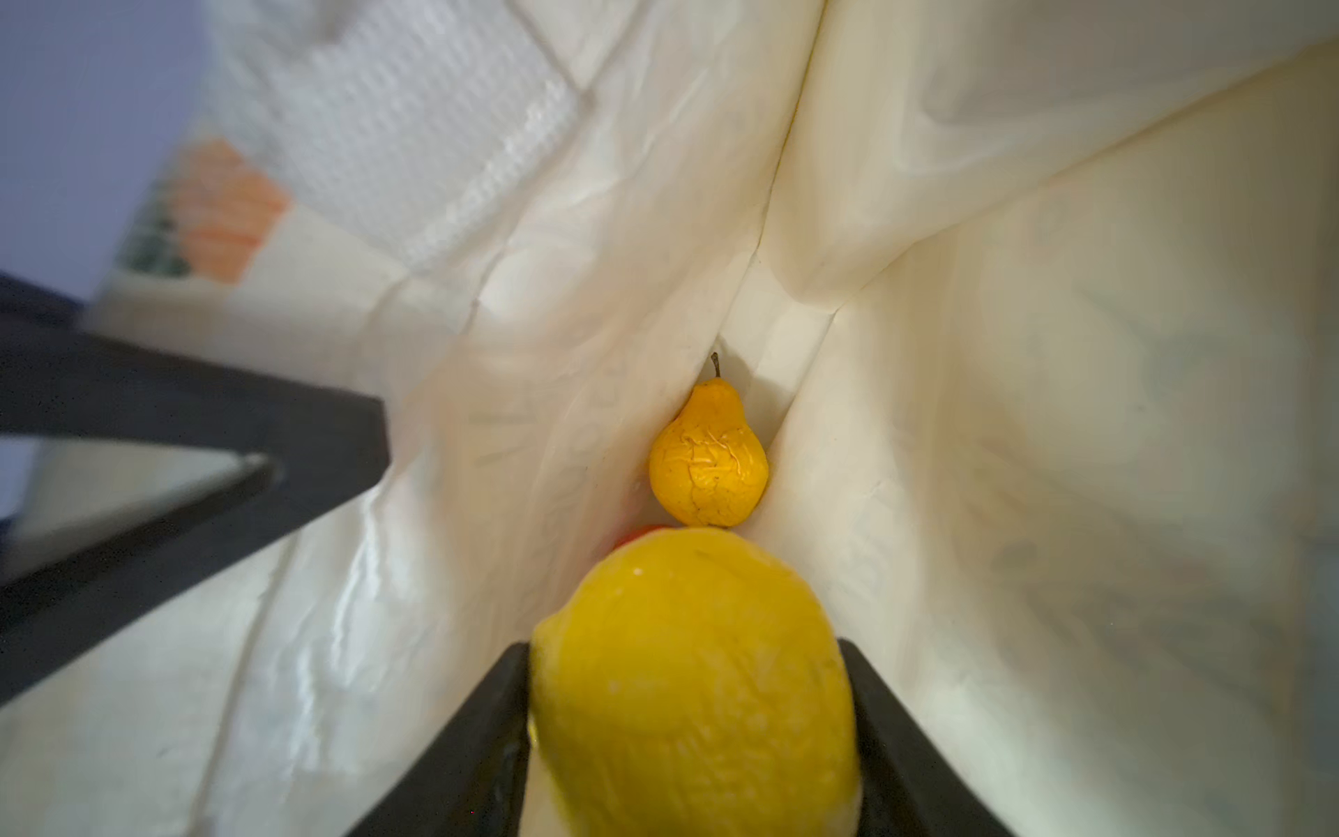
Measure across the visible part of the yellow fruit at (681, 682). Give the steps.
Physical span ≈ 5.1 cm
Endpoints: (531, 682), (848, 682)
Span in pixels = 848 - 531 = 317 px
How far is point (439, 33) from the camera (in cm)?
5.8
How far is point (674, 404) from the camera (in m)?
0.26
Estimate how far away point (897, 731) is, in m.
0.06
